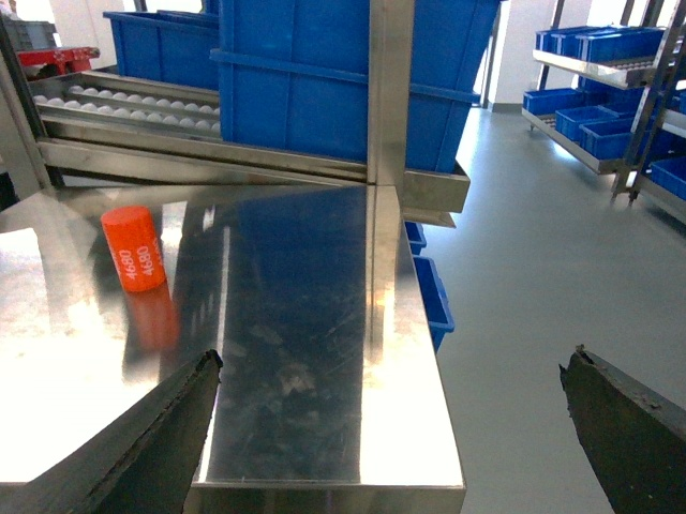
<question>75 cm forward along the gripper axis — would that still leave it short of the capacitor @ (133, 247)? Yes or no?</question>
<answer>no</answer>
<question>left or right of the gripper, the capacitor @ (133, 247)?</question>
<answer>Left!</answer>
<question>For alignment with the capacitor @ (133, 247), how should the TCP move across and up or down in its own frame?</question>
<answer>Left: 23.6 cm; down: 13.2 cm</answer>
